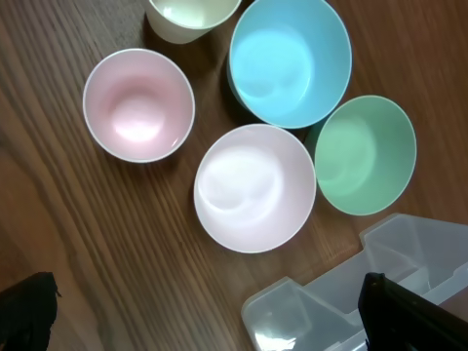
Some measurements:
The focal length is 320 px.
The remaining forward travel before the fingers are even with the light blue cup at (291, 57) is 27.4 cm.
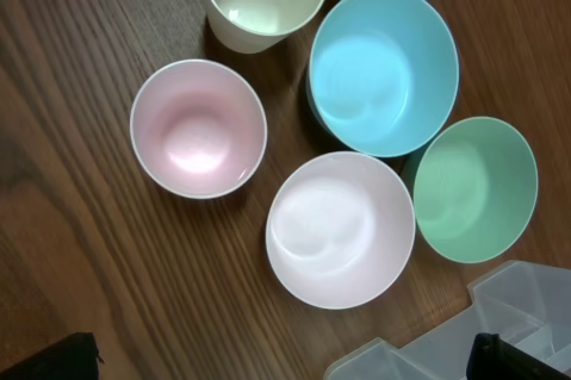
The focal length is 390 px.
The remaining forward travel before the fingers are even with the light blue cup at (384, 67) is 27.5 cm.
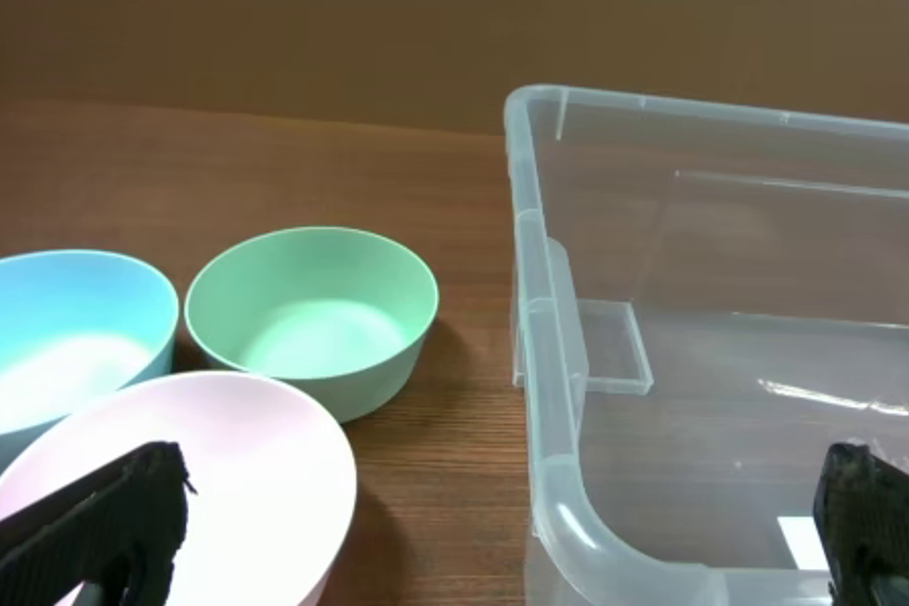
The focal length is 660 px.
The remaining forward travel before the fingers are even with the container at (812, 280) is 28.0 cm.
